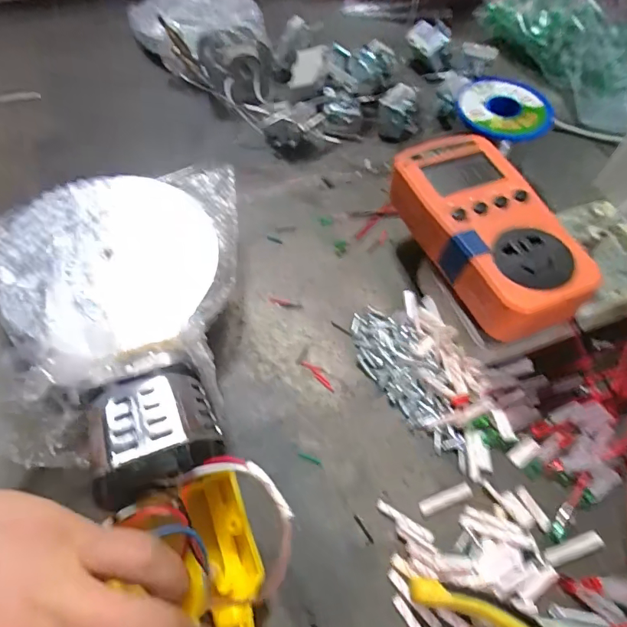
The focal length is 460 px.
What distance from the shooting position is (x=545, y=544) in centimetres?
22.7

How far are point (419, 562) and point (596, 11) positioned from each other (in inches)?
19.09

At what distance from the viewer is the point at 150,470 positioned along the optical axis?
0.19m

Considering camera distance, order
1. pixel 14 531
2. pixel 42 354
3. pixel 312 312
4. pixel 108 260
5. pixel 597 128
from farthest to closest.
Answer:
1. pixel 597 128
2. pixel 312 312
3. pixel 108 260
4. pixel 42 354
5. pixel 14 531

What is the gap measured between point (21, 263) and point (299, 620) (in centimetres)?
22.8

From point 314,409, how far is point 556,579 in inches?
5.54

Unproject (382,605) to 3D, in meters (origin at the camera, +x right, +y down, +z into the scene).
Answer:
(0.031, 0.133, 0.209)

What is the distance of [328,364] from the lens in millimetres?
275

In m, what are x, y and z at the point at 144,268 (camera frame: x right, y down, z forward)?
(-0.095, -0.025, 0.258)

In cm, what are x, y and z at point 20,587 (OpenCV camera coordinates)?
(-9.7, 9.0, 15.1)

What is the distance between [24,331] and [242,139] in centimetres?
23.6

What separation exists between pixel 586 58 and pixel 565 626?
0.44 meters

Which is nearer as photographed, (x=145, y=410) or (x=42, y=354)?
(x=145, y=410)

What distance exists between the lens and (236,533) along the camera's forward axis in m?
0.21

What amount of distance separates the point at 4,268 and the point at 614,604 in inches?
13.51

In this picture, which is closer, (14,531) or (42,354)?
(14,531)

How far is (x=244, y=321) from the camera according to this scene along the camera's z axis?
11.46 inches

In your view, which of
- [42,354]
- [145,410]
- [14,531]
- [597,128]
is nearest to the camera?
[14,531]

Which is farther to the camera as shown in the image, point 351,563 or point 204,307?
point 204,307

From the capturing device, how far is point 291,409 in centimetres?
25.9

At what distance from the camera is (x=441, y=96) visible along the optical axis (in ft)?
1.27

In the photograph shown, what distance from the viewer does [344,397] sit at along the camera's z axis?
10.29 inches

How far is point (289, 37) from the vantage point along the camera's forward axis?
405 mm
